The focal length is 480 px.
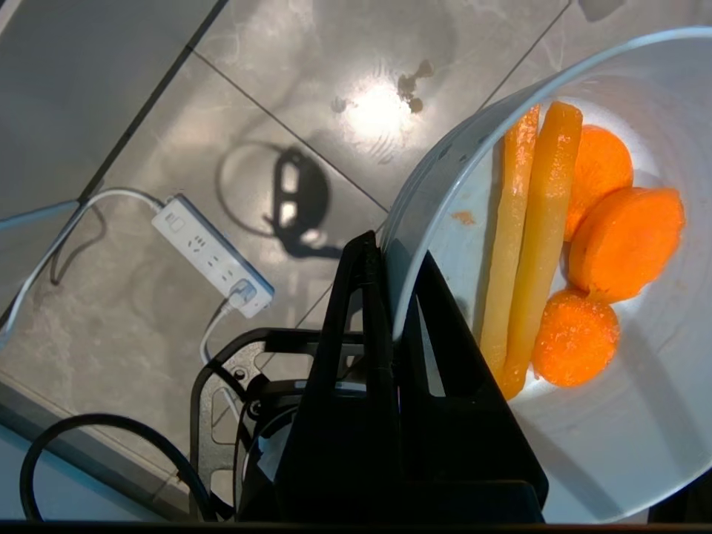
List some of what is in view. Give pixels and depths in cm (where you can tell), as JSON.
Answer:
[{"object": "white power strip", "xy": [213, 256], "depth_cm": 71.6}, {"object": "scraps", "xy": [624, 240]}]

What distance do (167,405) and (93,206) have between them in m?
0.349

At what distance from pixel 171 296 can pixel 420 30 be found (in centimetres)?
54.9

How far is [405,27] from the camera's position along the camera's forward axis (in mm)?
689

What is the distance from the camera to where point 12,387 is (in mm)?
778

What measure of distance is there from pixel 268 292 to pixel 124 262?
0.228 m

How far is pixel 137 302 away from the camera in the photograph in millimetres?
757

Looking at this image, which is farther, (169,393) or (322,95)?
(169,393)

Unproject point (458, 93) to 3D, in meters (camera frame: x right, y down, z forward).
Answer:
(0.151, -0.257, 0.719)

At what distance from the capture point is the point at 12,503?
25.28 inches

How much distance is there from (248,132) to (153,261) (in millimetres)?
248

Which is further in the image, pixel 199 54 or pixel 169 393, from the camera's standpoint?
pixel 169 393

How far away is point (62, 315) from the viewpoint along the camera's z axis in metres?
0.753

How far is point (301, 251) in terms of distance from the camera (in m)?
0.759

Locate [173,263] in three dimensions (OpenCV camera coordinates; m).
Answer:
(-0.286, -0.005, 0.745)

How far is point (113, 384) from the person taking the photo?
2.595 feet

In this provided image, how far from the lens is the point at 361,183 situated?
0.740 metres

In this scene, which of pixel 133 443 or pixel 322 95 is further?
pixel 133 443
